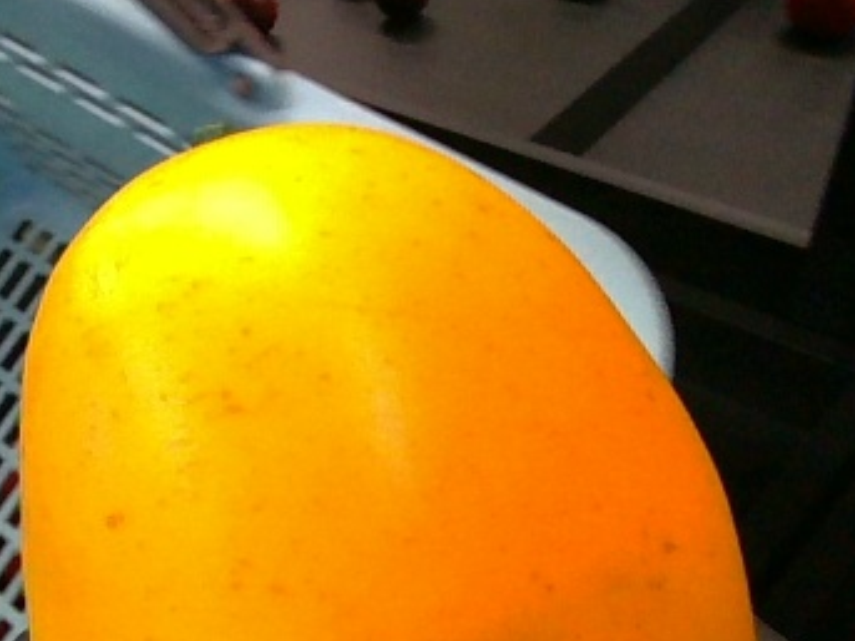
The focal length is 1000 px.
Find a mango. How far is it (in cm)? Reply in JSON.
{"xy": [395, 634], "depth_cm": 6.5}
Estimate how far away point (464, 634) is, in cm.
6.6
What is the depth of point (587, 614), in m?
0.068
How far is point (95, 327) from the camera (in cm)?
7.6
